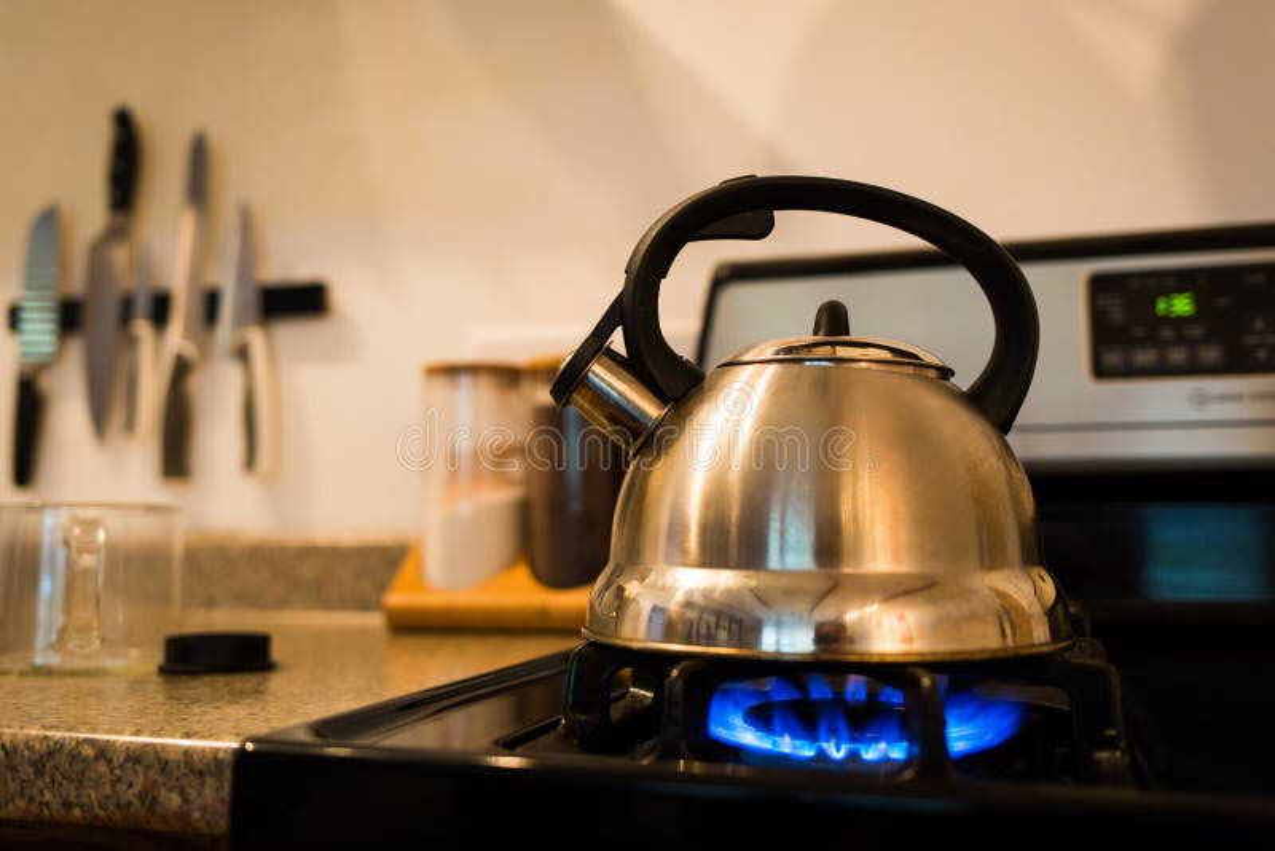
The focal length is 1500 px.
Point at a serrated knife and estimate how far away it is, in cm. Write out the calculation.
Pixel: (185, 317)
Edges: (172, 477), (201, 133)
Apparent span = √((201 − 172)² + (477 − 133)²) = 345 px
Actual span ≈ 31.8 cm
Distance = focal length × actual span / apparent span = 1500 × 31.8 / 345 = 138.3 cm
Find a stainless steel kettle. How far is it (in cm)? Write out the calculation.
Pixel: (815, 464)
Edges: (604, 316), (1063, 641)
Apparent span = √((1063 − 604)² + (641 − 316)²) = 562 px
Actual span ≈ 26.4 cm
Distance = focal length × actual span / apparent span = 1500 × 26.4 / 562 = 70.5 cm
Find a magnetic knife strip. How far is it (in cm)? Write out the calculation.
Pixel: (160, 303)
Edges: (10, 316), (325, 297)
Apparent span = √((325 − 10)² + (316 − 297)²) = 316 px
Actual span ≈ 29.1 cm
Distance = focal length × actual span / apparent span = 1500 × 29.1 / 316 = 138.1 cm
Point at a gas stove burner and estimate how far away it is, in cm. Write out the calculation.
Pixel: (848, 719)
Edges: (708, 716), (1020, 725)
Apparent span = √((1020 − 708)² + (725 − 716)²) = 312 px
Actual span ≈ 14.0 cm
Distance = focal length × actual span / apparent span = 1500 × 14.0 / 312 = 67.3 cm
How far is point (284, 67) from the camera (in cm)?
140.9
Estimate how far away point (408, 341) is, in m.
1.354
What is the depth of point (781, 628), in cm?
65.5
